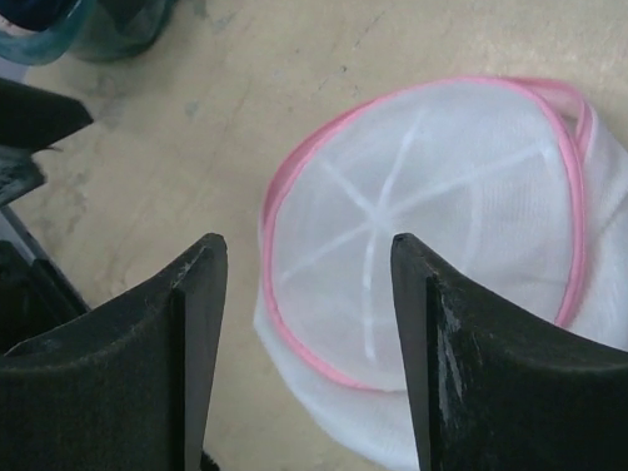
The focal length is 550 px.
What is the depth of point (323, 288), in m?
0.25
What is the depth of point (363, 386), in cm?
23.8
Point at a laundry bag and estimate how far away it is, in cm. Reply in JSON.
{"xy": [478, 163], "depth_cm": 21.6}
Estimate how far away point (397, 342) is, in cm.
22.5
